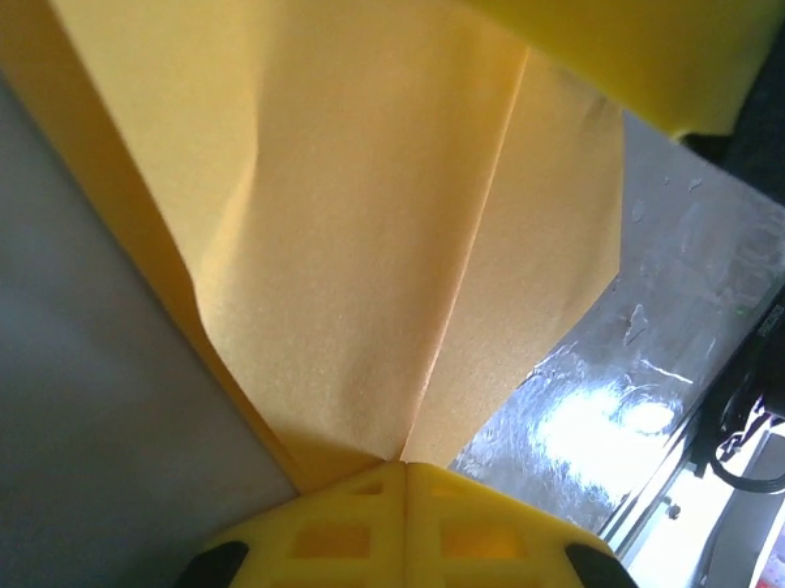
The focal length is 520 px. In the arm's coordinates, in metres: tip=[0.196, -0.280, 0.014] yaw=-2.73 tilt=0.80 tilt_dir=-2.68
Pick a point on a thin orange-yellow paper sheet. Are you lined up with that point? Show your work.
Thin orange-yellow paper sheet: pixel (364, 202)
Spot straight below the gripper: (397, 483)
Offset right in the image ≈ -0.006 m
Offset up in the image ≈ 0.053 m
Image right, in the arm's axes = (cos(yaw), sin(yaw)) = (cos(-2.73), sin(-2.73)) = (-0.916, -0.400)
Image up, in the arm's axes = (-sin(yaw), cos(yaw)) = (0.400, -0.916)
Move = offset right · image right + offset up · image up = -0.006 · (-0.916, -0.400) + 0.053 · (0.400, -0.916) = (0.027, -0.046) m
Goal = tip + move = (0.196, -0.280) + (0.027, -0.046) = (0.223, -0.326) m
Length of the move = √(0.027² + (-0.046)²) = 0.053 m
Lined up (within 0.02 m)? 0.053 ≥ 0.02, so no
